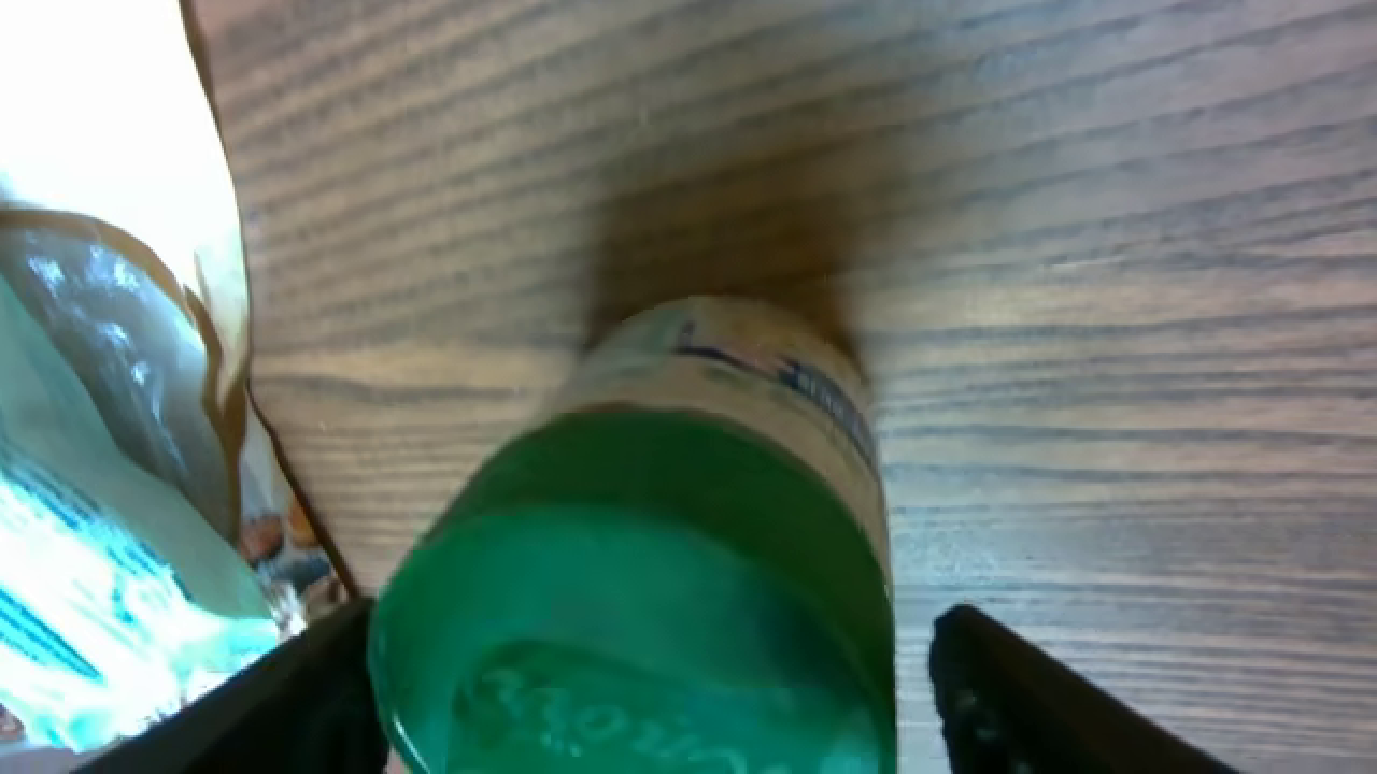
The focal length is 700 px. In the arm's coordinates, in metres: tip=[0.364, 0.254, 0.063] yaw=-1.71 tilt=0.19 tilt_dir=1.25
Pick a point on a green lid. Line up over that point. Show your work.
Green lid: at (633, 624)
Going straight down, the gripper lands at: (739, 422)
Offset right in the picture: about 0.000 m
Offset up in the picture: about 0.023 m (measured in the arm's xy plane; from this camera angle, the point appears below the landing spot)
Picture right, in the arm's axes = (cos(yaw), sin(yaw)) = (cos(-1.71), sin(-1.71)) = (-0.139, -0.990)
Picture up, in the arm's axes = (-sin(yaw), cos(yaw)) = (0.990, -0.139)
Move = offset right * picture right + offset up * picture up = 0.000 * (-0.139, -0.990) + 0.023 * (0.990, -0.139) = (0.023, -0.003) m
Target = tip + move = (0.364, 0.254) + (0.023, -0.003) = (0.387, 0.251) m
Length of the move = sqrt(0.023^2 + (-0.003)^2) = 0.023 m
Already lined up (within 0.02 m)? 0.023 >= 0.02, so no
